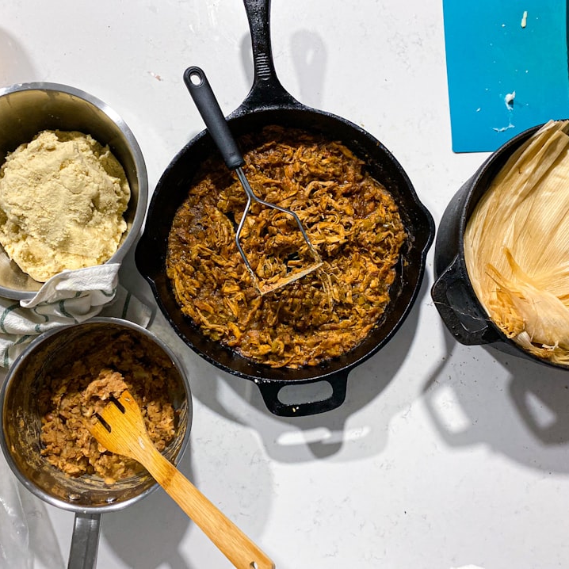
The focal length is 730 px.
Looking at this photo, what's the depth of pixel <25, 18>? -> 84.2 centimetres.
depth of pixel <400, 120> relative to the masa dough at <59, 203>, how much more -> Pixel <400, 120> sits 12.5 centimetres further back.
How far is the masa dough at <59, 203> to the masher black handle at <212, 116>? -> ~17.5 centimetres
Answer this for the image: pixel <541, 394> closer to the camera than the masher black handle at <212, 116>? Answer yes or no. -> No.
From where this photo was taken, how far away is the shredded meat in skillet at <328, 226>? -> The shredded meat in skillet at <328, 226> sits about 77.8 centimetres away.
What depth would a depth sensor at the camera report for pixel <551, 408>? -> Depth: 84.5 centimetres.
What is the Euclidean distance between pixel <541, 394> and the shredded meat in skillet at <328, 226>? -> Looks like 32.3 centimetres.
